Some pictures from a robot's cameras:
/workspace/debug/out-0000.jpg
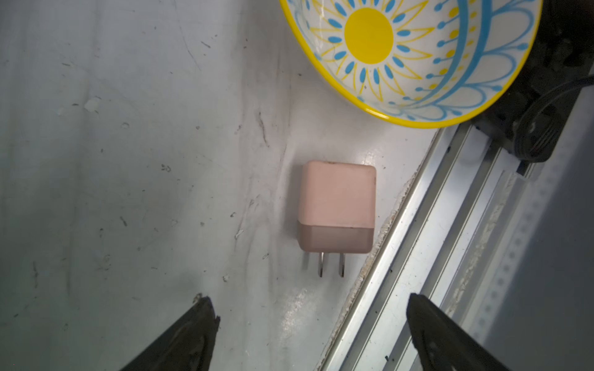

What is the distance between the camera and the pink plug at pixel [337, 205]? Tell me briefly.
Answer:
It's roughly 0.104 m from the lens.
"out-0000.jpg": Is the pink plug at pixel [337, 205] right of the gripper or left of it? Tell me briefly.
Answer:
I'd say right.
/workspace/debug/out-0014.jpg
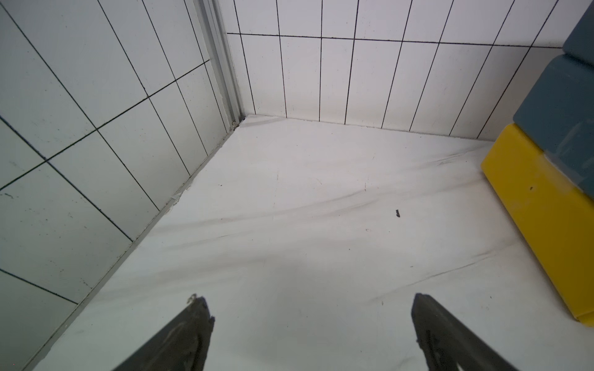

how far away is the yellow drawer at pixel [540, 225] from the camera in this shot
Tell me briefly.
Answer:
Its depth is about 0.220 m.
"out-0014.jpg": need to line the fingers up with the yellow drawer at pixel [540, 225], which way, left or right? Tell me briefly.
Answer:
That's right.
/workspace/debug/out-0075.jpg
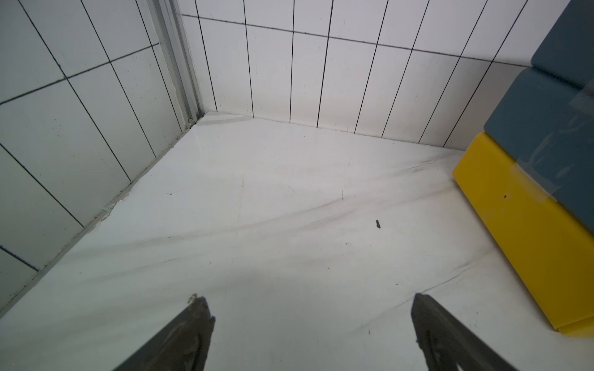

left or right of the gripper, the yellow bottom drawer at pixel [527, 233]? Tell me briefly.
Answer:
My answer: right.
